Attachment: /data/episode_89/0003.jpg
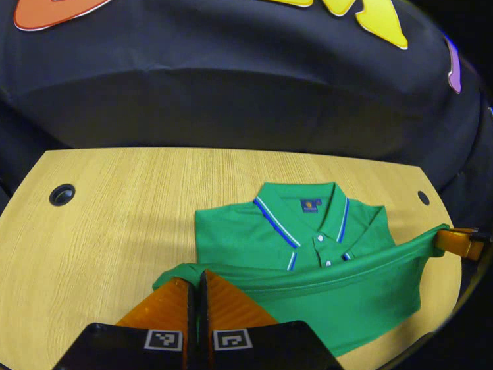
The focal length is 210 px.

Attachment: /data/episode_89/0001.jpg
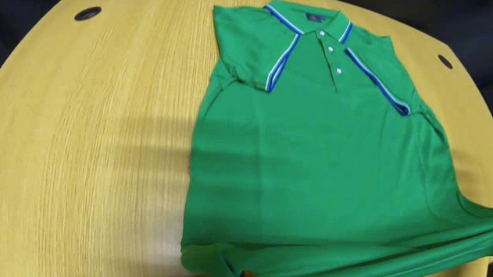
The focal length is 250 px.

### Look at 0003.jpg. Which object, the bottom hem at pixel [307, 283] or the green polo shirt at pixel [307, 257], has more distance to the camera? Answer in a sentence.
The green polo shirt is more distant.

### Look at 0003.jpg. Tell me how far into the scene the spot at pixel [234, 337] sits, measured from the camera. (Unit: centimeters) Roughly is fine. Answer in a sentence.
The depth is 6 cm.

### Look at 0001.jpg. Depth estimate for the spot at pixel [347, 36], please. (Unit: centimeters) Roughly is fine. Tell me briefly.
41 cm.

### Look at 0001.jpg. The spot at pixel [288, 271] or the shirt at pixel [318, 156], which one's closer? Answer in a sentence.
That's the spot at pixel [288, 271].

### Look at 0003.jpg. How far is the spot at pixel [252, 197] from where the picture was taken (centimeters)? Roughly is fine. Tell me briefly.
Looks like 33 cm.

